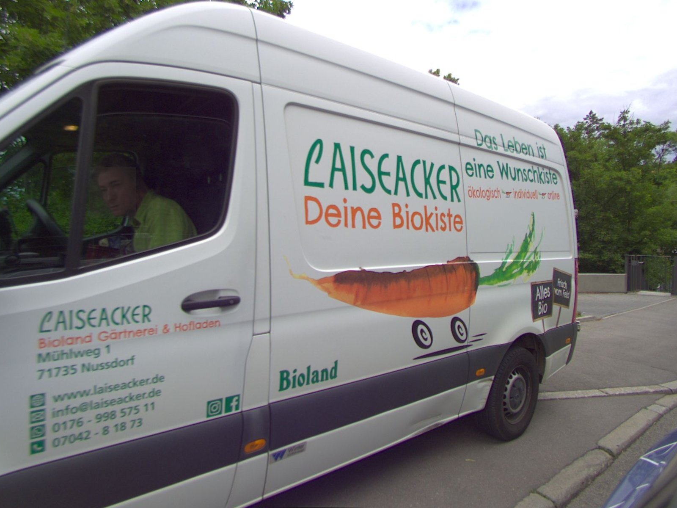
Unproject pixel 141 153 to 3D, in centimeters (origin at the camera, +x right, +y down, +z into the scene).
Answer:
(-91, -44, 188)

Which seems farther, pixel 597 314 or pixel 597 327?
pixel 597 314

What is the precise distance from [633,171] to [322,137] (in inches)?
882

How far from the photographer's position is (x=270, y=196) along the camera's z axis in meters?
1.79

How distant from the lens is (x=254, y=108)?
1.88 m

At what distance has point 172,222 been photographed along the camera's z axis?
1869mm

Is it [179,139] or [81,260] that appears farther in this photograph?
[179,139]

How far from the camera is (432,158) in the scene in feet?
8.75

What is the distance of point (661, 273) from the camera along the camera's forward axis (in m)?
22.7

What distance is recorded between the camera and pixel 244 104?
1762mm

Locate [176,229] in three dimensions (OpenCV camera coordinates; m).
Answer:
(-0.72, -0.11, 1.83)

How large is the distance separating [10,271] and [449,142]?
8.07 ft

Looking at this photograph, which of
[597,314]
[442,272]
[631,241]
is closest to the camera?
[442,272]

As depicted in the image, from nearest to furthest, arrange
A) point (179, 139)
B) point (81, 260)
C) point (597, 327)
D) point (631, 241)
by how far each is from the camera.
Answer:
point (81, 260), point (179, 139), point (597, 327), point (631, 241)

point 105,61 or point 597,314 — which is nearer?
point 105,61

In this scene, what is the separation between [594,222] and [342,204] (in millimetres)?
23637

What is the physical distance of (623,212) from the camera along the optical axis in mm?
22198

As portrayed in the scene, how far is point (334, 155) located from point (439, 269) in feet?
3.48

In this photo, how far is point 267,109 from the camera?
5.65ft

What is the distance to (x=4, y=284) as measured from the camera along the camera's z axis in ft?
4.03

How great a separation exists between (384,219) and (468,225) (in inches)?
34.1

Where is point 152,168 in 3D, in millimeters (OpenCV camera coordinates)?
(-861, -382, 1899)

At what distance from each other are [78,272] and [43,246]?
18 centimetres
